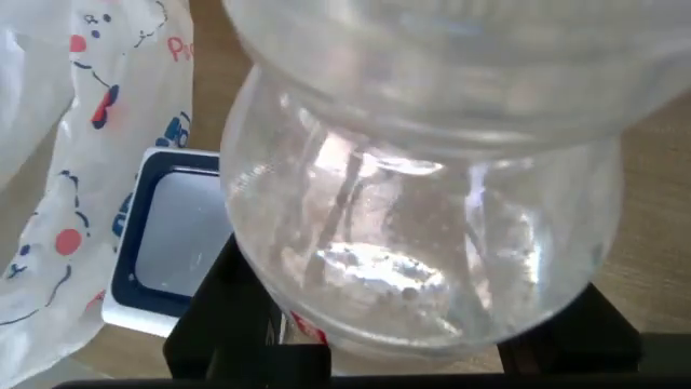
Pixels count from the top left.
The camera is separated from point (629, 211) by 0.232 m.
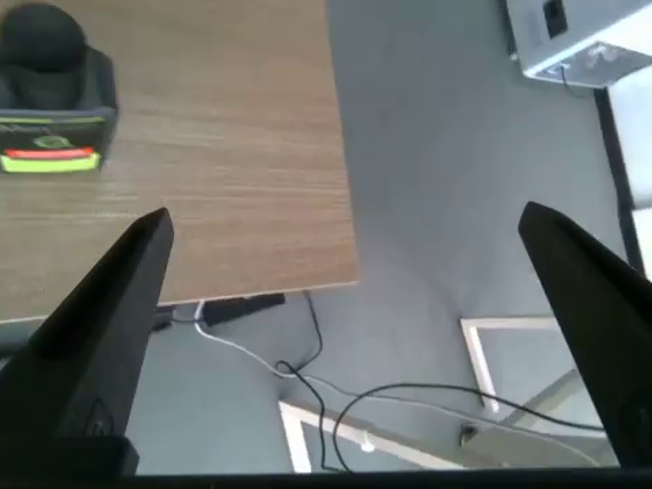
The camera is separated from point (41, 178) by 0.337 m.
